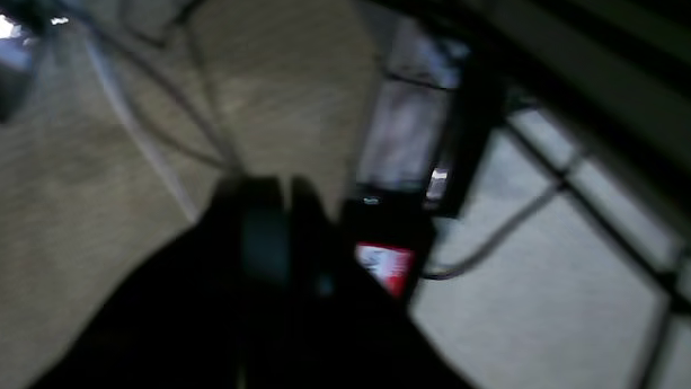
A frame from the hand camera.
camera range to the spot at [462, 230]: 742 millimeters
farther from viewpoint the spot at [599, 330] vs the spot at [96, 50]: the spot at [599, 330]
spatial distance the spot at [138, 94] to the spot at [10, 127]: 143 millimeters
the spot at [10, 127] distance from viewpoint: 604 millimeters
